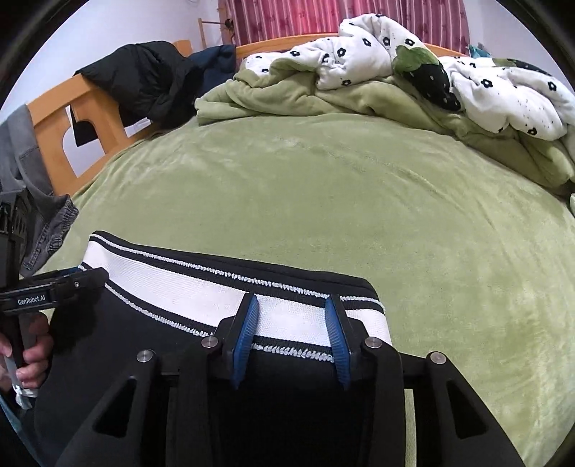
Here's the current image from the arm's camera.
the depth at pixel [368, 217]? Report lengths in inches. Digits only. 8.5
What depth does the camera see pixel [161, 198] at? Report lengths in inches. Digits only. 11.9
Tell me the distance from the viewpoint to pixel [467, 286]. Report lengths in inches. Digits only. 5.8
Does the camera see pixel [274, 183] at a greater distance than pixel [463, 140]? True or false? False.
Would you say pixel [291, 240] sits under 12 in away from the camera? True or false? True.
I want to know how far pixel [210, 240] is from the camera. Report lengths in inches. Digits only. 8.6
